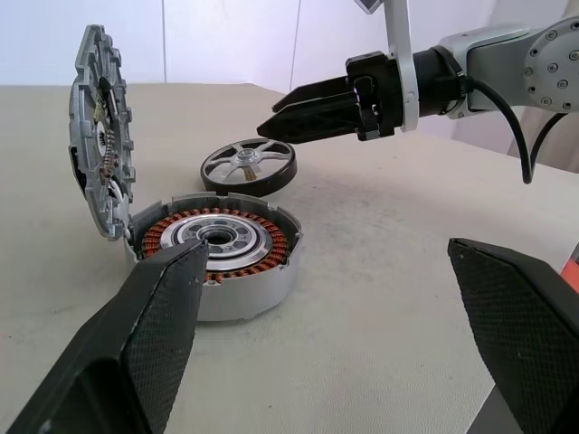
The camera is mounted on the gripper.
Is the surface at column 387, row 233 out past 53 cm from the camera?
No

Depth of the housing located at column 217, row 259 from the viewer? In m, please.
Looks like 0.189 m.

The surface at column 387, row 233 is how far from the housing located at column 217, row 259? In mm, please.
That's roughly 153 mm.

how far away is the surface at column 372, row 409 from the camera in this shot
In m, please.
The depth is 0.149 m.

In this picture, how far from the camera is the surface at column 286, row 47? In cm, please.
Approximately 84.9 cm.

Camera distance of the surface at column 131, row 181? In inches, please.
Roughly 7.5 in.

